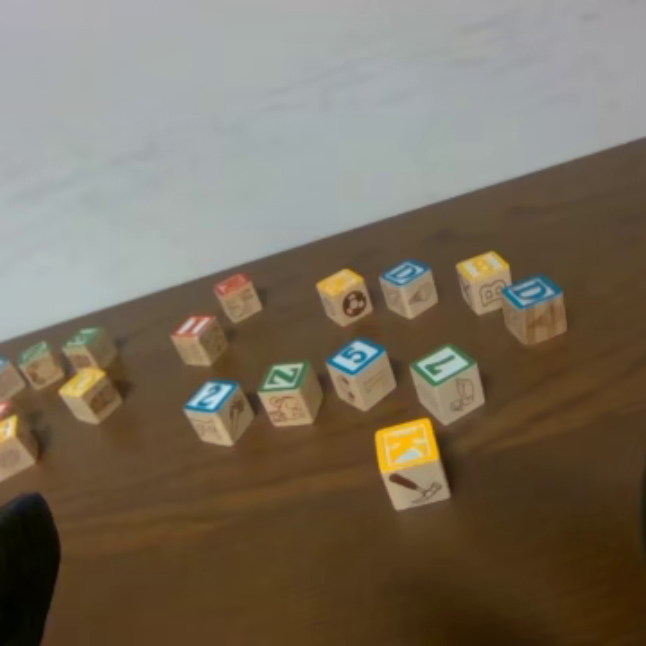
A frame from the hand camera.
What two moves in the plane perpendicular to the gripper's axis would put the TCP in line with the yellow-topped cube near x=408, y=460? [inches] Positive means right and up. (1.4, -4.4)
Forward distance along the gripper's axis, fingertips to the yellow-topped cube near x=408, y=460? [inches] 6.4
